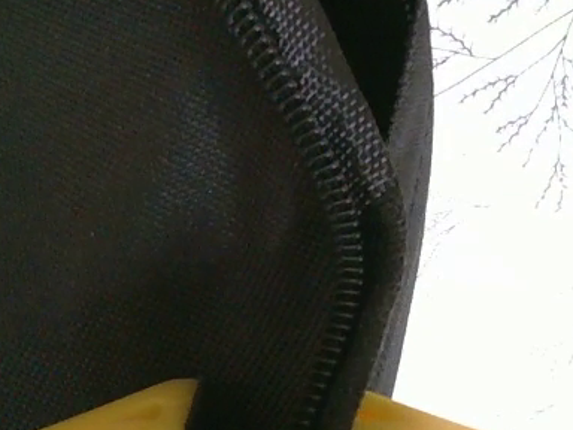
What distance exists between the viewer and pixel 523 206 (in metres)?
0.192

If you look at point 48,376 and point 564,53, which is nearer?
point 48,376

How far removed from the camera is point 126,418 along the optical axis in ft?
0.250

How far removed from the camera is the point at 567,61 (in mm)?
182

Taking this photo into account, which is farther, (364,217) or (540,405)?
(540,405)

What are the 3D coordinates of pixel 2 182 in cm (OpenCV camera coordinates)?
(-5.5, -0.6, 10.8)

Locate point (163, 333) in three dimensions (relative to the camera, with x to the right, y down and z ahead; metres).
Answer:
(-0.021, 0.020, 0.098)

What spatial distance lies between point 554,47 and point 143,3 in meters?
0.138

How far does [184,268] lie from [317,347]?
2.9 cm

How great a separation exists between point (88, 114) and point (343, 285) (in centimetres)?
5.7

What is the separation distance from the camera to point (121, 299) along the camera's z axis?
4.02 inches

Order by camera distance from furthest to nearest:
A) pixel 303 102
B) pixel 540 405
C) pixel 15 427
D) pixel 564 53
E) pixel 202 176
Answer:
pixel 540 405 > pixel 564 53 > pixel 15 427 > pixel 202 176 > pixel 303 102

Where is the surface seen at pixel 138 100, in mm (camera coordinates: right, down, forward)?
(-25, -19, 97)

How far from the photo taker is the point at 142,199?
98mm

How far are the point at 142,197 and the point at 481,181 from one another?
127 millimetres

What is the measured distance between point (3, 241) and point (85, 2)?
49mm

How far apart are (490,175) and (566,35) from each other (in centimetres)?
4.7

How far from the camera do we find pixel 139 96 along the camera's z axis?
0.316 feet

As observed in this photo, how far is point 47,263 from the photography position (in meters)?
0.108

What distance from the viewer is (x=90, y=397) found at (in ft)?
0.351

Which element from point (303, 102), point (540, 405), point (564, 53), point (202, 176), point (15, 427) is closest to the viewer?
point (303, 102)

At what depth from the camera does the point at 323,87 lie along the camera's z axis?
0.072 meters

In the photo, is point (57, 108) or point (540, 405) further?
point (540, 405)
